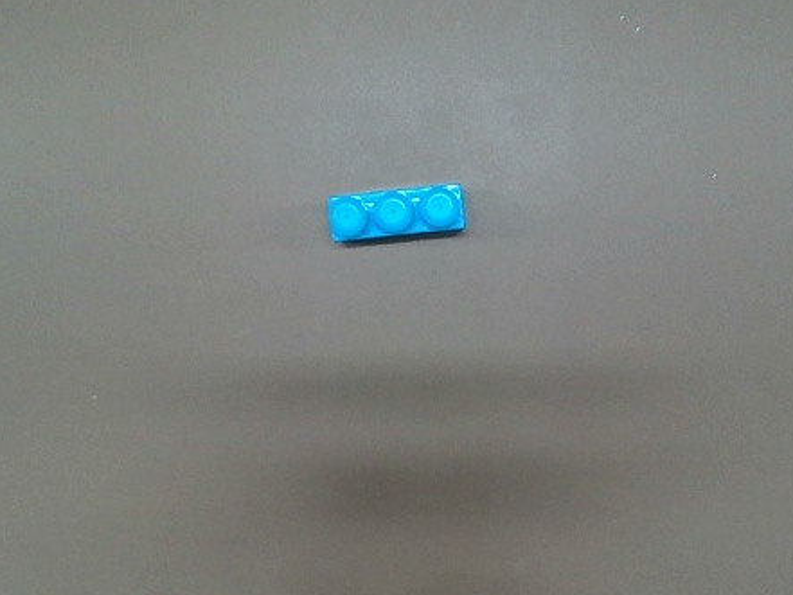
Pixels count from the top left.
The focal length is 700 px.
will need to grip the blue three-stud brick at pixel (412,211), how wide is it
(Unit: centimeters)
Approx. 3.2 centimeters
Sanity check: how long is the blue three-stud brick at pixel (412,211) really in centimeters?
Approx. 9.2 centimeters
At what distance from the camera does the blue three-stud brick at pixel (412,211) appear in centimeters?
Approx. 48.2 centimeters
